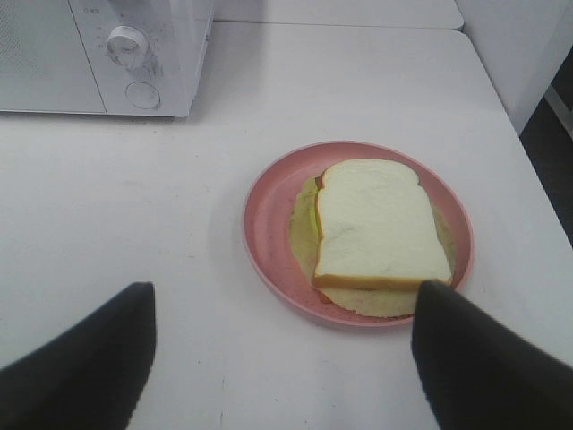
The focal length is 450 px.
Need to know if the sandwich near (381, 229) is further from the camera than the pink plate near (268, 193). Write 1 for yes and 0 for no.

0

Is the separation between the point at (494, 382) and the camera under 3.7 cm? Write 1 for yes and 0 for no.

0

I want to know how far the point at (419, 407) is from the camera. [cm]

33.4 cm.

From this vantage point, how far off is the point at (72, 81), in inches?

18.7 in.

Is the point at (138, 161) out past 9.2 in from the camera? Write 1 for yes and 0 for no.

1

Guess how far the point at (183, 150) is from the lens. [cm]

50.0 cm.

